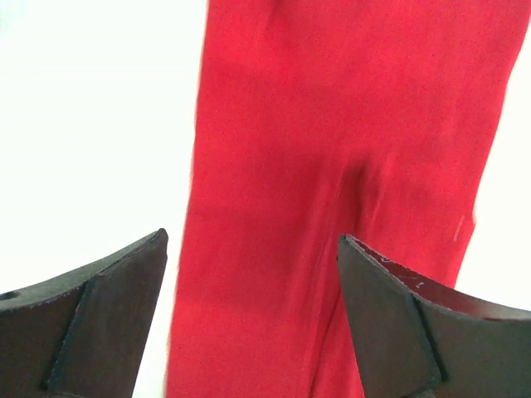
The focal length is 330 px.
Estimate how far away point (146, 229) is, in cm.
25.2
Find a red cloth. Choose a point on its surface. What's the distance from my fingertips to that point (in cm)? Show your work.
Where the fingertips would meet: pixel (251, 239), depth ≈ 14.9 cm
Red cloth: pixel (349, 114), depth ≈ 25.8 cm
Forward = object depth - fingertip depth = 25.8 - 14.9 = 10.9 cm
Right of the fingertips ≈ 7.4 cm
Down from the fingertips ≈ -8.7 cm
Total distance = √(forward² + right² + down²) = √(10.9² + 7.4² + (-8.7)²) = 15.8 cm
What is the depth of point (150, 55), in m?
0.24
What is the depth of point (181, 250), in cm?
25.6
